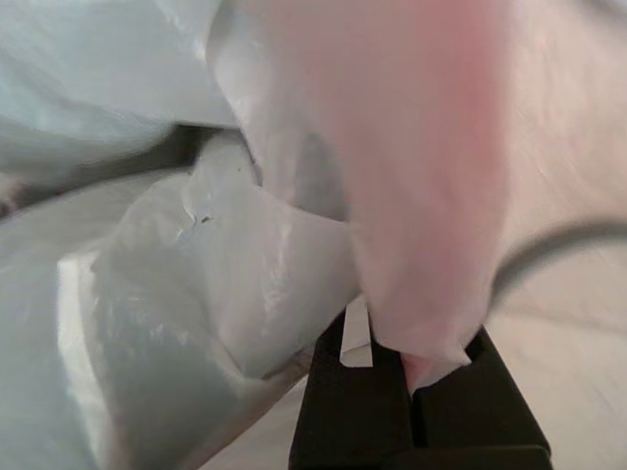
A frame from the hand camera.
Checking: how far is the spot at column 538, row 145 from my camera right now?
34.3 cm, roughly.

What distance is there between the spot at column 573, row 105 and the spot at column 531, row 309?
Looks like 15.7 cm.

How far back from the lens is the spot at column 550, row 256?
Close to 35.6 cm.

